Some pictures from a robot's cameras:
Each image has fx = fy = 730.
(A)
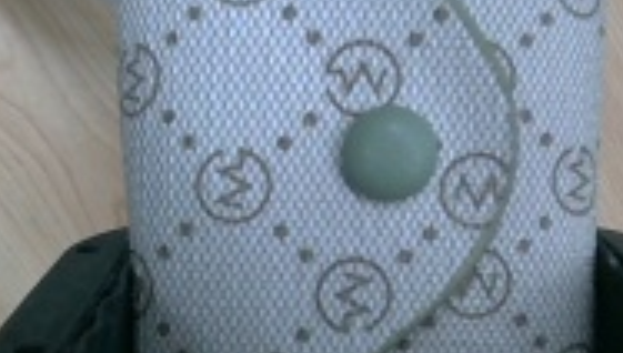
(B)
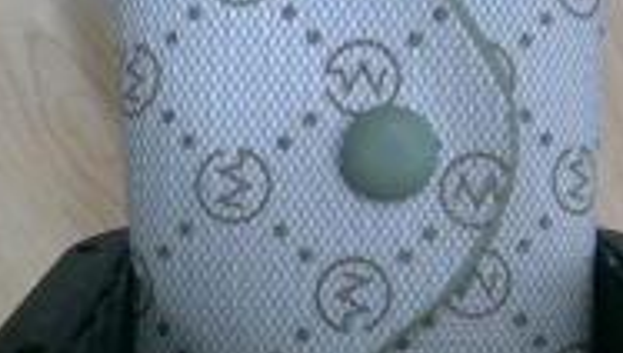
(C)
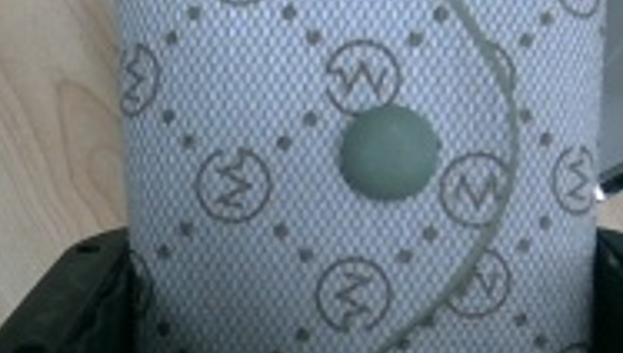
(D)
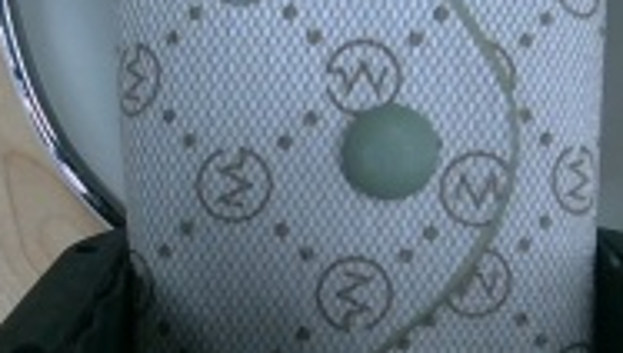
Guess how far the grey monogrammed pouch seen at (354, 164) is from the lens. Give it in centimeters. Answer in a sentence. The camera is separated from the grey monogrammed pouch seen at (354, 164) by 8.2 cm.
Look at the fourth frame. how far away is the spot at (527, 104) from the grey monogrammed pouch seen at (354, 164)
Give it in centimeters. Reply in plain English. Straight-line distance, the grey monogrammed pouch seen at (354, 164) to the spot at (527, 104): 2.1 cm.
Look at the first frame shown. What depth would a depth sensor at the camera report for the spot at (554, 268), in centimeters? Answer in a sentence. The spot at (554, 268) has a depth from the camera of 8.5 cm.
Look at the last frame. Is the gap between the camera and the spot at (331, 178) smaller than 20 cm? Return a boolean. true
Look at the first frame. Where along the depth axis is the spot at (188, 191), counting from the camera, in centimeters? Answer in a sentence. From where the picture was taken, the spot at (188, 191) is about 8.2 cm away.
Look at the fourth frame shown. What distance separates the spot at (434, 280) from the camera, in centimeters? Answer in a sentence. From the lens, the spot at (434, 280) is about 8.3 cm away.
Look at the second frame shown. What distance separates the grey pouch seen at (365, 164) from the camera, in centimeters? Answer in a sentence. In camera coordinates, the grey pouch seen at (365, 164) has a depth of 8.1 cm.
